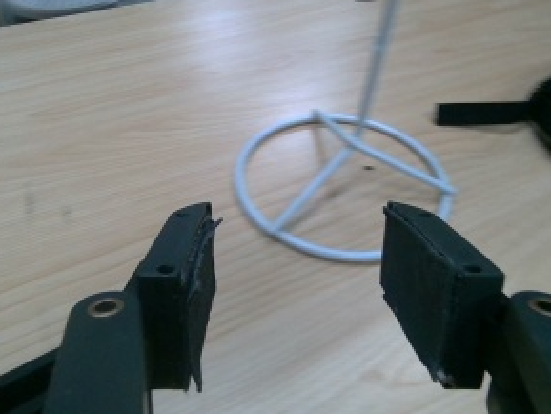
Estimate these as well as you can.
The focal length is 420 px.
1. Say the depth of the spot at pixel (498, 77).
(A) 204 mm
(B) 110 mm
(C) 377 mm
C
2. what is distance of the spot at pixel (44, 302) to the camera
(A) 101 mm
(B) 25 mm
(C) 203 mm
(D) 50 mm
C
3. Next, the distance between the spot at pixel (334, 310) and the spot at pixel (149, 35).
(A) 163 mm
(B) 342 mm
B
